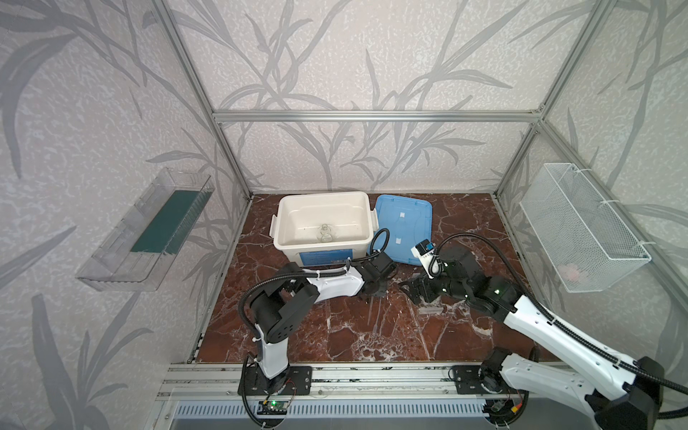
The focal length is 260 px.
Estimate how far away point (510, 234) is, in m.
1.118
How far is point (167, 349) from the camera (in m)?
0.773
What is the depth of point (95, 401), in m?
0.567
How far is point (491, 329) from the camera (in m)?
0.852
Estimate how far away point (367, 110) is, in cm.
97.2
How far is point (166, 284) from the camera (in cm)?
77.3
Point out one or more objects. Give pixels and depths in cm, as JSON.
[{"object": "white plastic storage bin", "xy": [309, 229], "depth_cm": 109.8}, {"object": "blue plastic bin lid", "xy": [381, 242], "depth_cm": 105.1}, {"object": "clear plastic test tube rack", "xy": [431, 307], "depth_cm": 86.4}, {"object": "aluminium frame rail", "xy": [218, 116], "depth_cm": 95.5}]
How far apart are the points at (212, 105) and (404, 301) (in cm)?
96.3
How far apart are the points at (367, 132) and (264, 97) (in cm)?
39.1
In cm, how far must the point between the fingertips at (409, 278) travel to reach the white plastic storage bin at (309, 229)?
50.9
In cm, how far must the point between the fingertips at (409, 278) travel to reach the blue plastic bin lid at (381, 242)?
31.0
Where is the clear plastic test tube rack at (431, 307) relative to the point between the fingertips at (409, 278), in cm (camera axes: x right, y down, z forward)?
9.2, 12.1, 10.8
